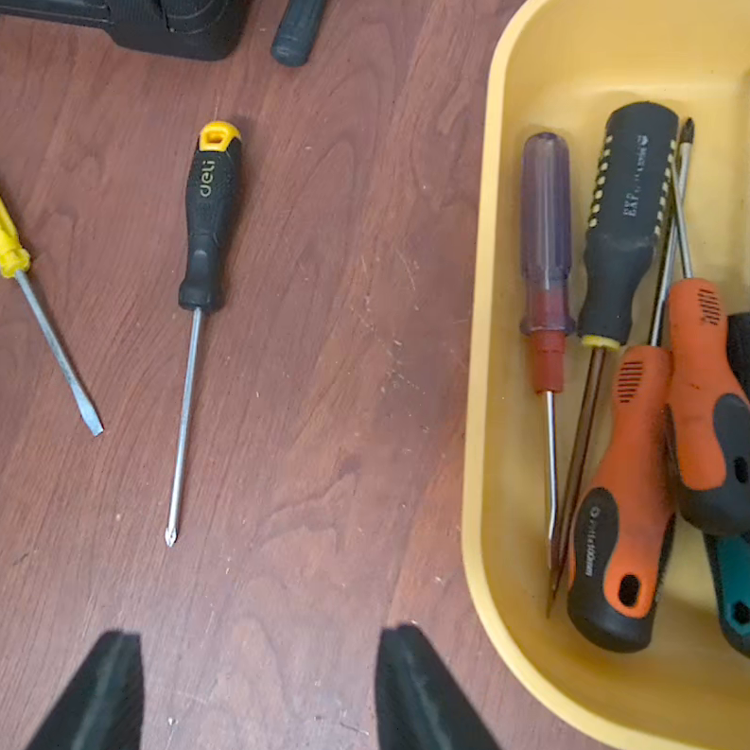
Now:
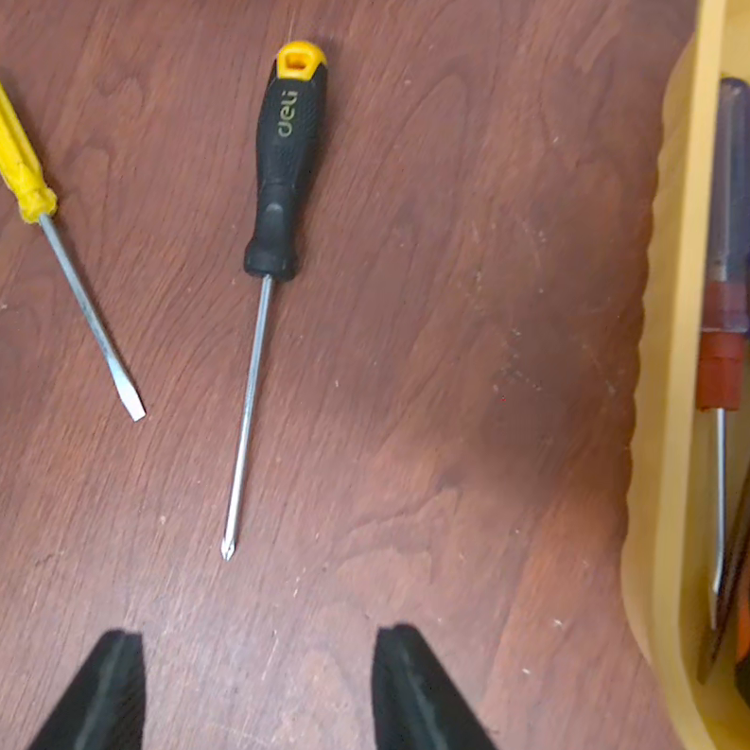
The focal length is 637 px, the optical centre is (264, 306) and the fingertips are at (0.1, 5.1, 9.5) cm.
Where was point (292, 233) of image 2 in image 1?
[217, 273]
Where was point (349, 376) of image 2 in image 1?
[267, 388]
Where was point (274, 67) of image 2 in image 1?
[198, 142]
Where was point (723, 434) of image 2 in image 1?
[552, 411]
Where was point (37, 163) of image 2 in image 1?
[13, 228]
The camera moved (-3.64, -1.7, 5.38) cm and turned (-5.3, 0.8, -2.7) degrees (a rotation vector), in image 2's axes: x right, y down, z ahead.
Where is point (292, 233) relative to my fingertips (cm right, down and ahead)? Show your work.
In image 1: (217, 273)
Lens distortion: small
Corrected for the turn = (217, 273) rotated by (5.3, -0.8, 2.7) degrees = (211, 211)
Shift in x = 211 - 292 = -81 px
Pixels from centre = 211 - 264 = -53 px
Depth = (focal length · move right - pixels from centre · move ahead) / shift = (637 · (-3.64) - (-53) · 5.38) / (-81) = (-2318.68 - (-285.14)) / (-81) = -2033.54 / (-81) = 25.1 cm
Right of the camera ≈ 1.1 cm
Down from the camera ≈ -2.7 cm
From the fingertips = (right, down, depth) - fingertips = (1.1, -2.7, 25.1) - (0.1, 5.1, 9.5) = (1.0, -7.8, 15.6) cm
Between the fingers? no
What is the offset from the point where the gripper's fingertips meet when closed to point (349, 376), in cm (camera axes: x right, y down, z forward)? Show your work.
In image 1: (267, 388)
Lens distortion: small
Corrected for the turn = (267, 388) rotated by (5.3, -0.8, 2.7) degrees = (256, 329)
Shift in x = 256 - 349 = -93 px
Pixels from centre = 256 - 264 = -8 px
Depth = (focal length · move right - pixels from centre · move ahead) / shift = (637 · (-3.64) - (-8) · 5.38) / (-93) = (-2318.68 - (-43.04)) / (-93) = -2275.64 / (-93) = 24.5 cm
Right of the camera ≈ 3.3 cm
Down from the camera ≈ 2.5 cm
From the fingertips = (right, down, depth) - fingertips = (3.3, 2.5, 24.5) - (0.1, 5.1, 9.5) = (3.2, -2.6, 15.0) cm
Between the fingers? no
